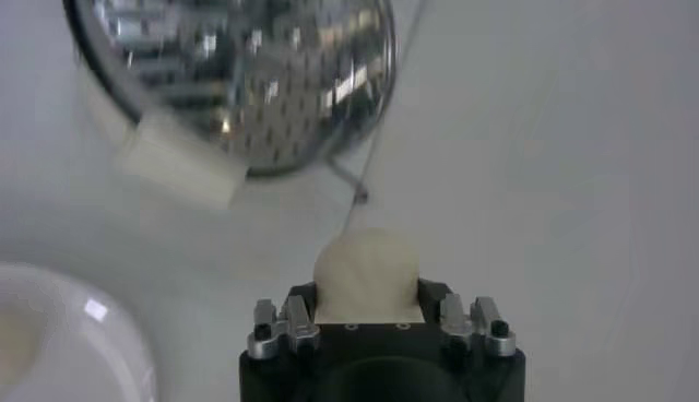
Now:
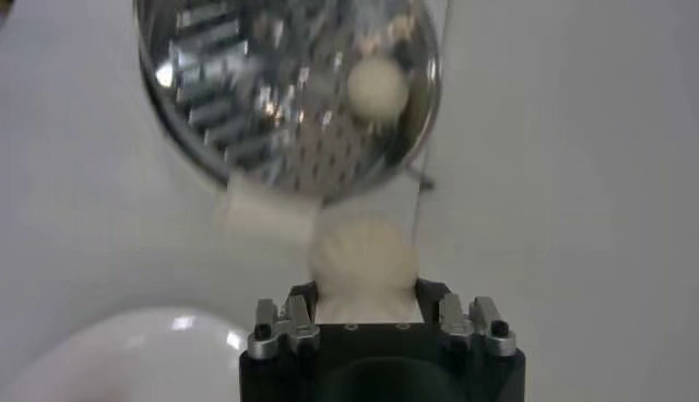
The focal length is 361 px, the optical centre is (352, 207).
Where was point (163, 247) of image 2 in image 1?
[43, 195]
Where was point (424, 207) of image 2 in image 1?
[355, 216]
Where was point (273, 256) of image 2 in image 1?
[181, 234]
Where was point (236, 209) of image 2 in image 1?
[145, 146]
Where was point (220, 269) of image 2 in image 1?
[112, 236]
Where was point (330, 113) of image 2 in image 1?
[277, 85]
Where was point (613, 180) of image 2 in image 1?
[529, 229]
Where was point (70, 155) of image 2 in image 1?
out of view
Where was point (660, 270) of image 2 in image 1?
[556, 319]
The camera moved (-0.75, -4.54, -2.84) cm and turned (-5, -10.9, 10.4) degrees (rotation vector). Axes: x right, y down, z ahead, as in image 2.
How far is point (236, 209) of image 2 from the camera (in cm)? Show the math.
In image 1: (145, 146)
Lens distortion: small
Without the rotation = (145, 146) rotated by (5, 10.9, -10.4) degrees = (216, 150)
Disparity in y = 150 - 209 = -59 px
Pixels from centre = 150 - 207 = -57 px
Depth = (focal length · move down - pixels from centre · move ahead) / disparity = (361 · (-4.54) - (-57) · (-2.84)) / (-59) = (-1638.94 - 161.88) / (-59) = -1800.82 / (-59) = 30.5 cm
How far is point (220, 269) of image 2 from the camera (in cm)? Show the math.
In image 1: (112, 236)
Lens distortion: small
Without the rotation = (112, 236) rotated by (5, 10.9, -10.4) degrees = (207, 236)
Disparity in y = 236 - 269 = -33 px
Pixels from centre = 236 - 207 = 29 px
Depth = (focal length · move down - pixels from centre · move ahead) / disparity = (361 · (-4.54) - 29 · (-2.84)) / (-33) = (-1638.94 - (-82.36)) / (-33) = -1556.58 / (-33) = 47.2 cm
